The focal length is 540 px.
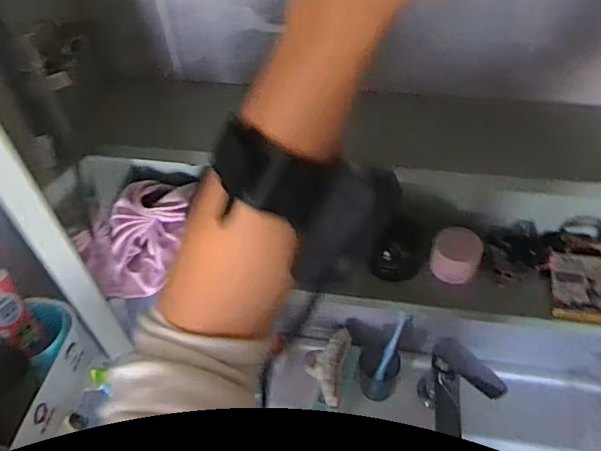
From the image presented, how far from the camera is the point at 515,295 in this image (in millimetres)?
577

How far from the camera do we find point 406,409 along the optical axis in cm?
84.2

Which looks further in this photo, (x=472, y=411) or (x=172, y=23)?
(x=472, y=411)

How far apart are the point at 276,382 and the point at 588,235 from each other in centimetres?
49.1

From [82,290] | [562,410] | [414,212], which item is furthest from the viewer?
[562,410]

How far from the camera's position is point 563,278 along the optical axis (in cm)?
56.3

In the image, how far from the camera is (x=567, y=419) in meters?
0.77

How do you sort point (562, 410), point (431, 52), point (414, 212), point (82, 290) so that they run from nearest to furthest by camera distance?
point (82, 290) → point (431, 52) → point (414, 212) → point (562, 410)

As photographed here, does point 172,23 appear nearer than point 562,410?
Yes

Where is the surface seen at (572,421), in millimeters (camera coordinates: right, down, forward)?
(392, 282, 769)

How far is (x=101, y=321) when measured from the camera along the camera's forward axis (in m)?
0.34

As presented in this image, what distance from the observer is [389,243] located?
1.844 ft

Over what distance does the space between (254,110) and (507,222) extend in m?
0.43

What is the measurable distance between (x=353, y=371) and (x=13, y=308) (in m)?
0.51

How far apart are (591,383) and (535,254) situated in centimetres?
35.7

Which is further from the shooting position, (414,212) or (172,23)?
(414,212)

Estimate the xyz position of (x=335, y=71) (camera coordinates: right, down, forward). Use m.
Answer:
(0.016, -0.071, 0.248)

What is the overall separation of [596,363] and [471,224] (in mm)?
382

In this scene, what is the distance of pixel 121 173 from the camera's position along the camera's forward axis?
62.5 centimetres

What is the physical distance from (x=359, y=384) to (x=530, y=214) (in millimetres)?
397

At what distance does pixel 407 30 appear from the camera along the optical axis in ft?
1.55

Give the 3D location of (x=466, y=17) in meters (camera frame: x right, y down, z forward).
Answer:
(0.142, -0.177, 0.456)

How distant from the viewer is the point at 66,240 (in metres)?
0.29
